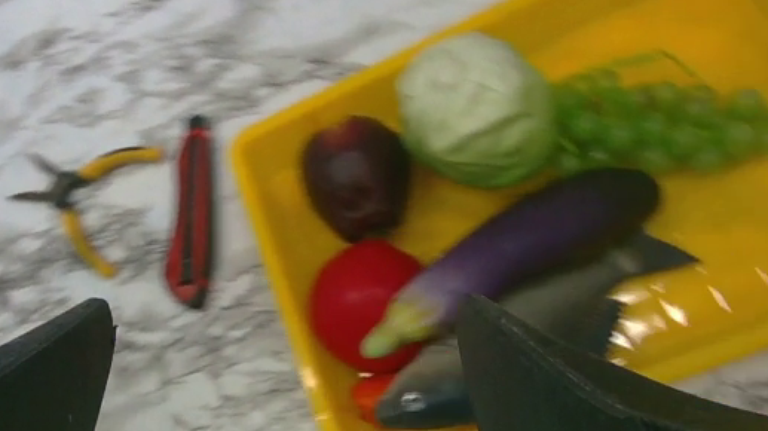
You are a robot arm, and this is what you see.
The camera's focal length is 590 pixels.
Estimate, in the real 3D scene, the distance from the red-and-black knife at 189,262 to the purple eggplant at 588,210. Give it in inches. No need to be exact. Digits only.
11

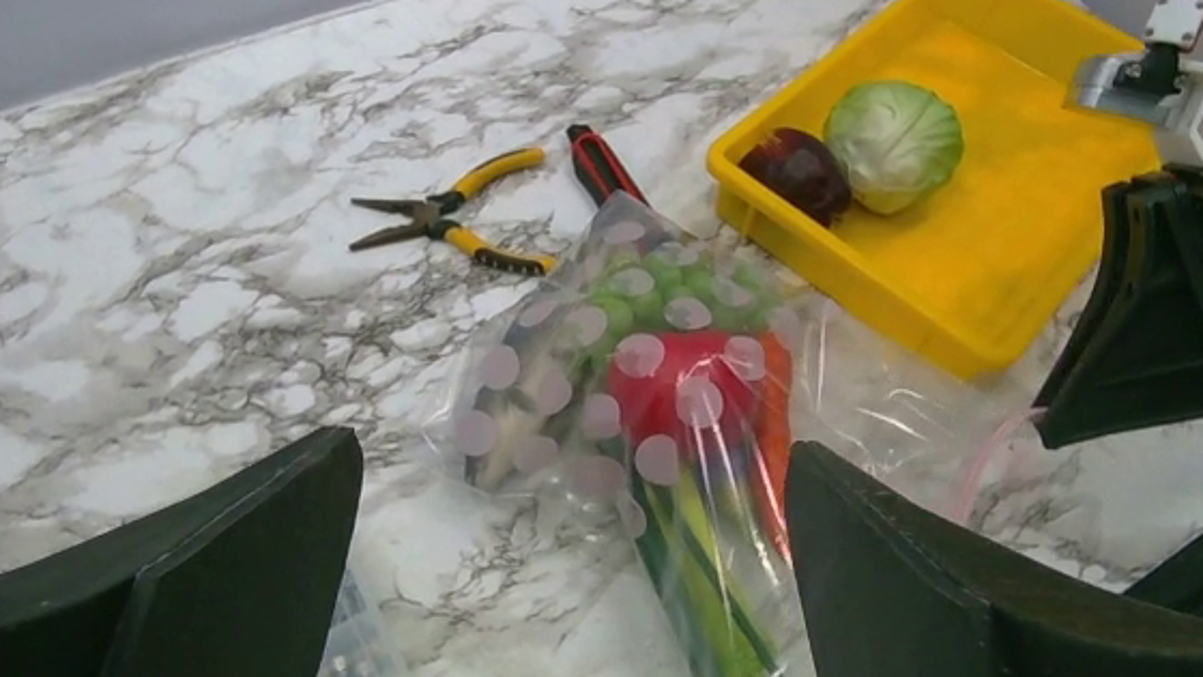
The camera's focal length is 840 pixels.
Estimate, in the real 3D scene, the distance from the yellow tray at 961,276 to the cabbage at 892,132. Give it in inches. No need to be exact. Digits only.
5

